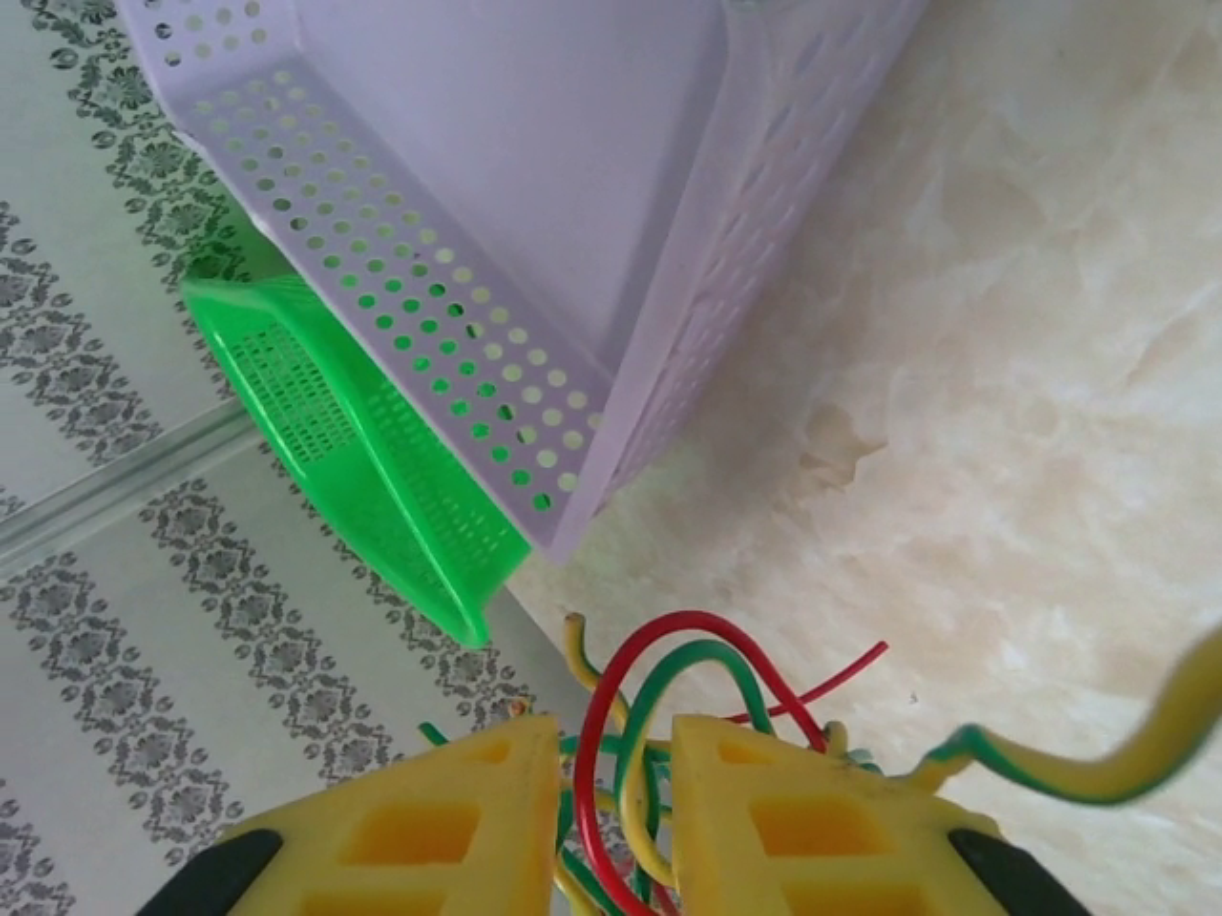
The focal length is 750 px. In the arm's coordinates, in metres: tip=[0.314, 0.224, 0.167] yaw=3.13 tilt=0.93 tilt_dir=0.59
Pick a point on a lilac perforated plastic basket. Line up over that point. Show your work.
Lilac perforated plastic basket: at (545, 199)
Where the gripper would land: (1163, 238)
Error right in the picture ≈ -0.208 m
Error up in the picture ≈ -0.088 m (as if seen from straight overhead; perspective puts the point's pixel above the landing spot)
Picture right, in the arm's axes = (cos(yaw), sin(yaw)) = (cos(3.13), sin(3.13)) = (-1.000, 0.012)
Picture up, in the arm's axes = (-sin(yaw), cos(yaw)) = (-0.012, -1.000)
Move = error right × picture right + error up × picture up = -0.208 × (-1.000, 0.012) + (-0.088) × (-0.012, -1.000) = (0.209, 0.086) m
Goal = tip + move = (0.314, 0.224) + (0.209, 0.086) = (0.523, 0.310) m
Distance to move = √(0.209² + 0.086²) = 0.226 m
Lined up before moving (within 0.02 m)? 0.226 ≥ 0.02, so no
